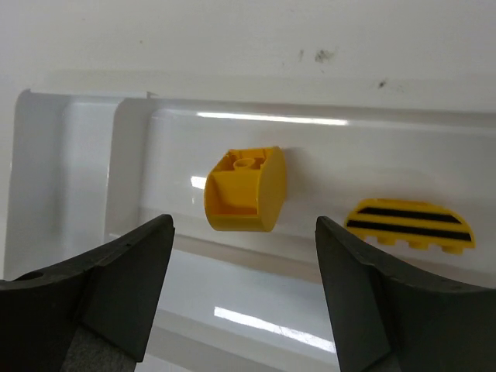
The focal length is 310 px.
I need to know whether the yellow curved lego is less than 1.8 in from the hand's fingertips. yes
